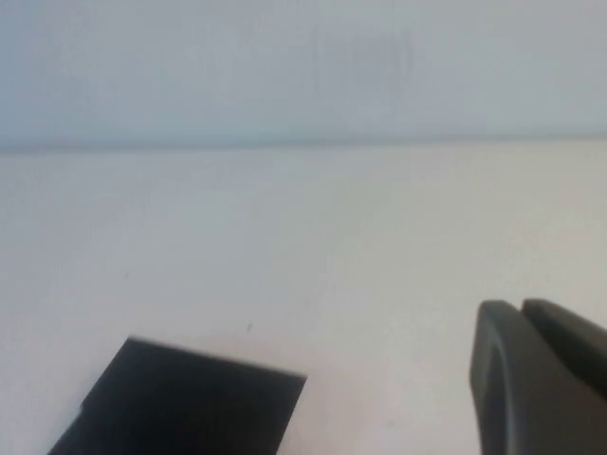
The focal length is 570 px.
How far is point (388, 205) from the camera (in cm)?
67.7
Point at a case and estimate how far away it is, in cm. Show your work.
Location: (190, 399)
Opposite edges: (86, 396), (298, 396)
Span in pixels = 298 - 86 = 212 px
Physical span ≈ 17.1 cm
Depth = focal length * physical span / span in pixels = 570 * 17.1 / 212 = 46.0 cm
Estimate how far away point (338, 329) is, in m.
0.53
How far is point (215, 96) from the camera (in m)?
0.76
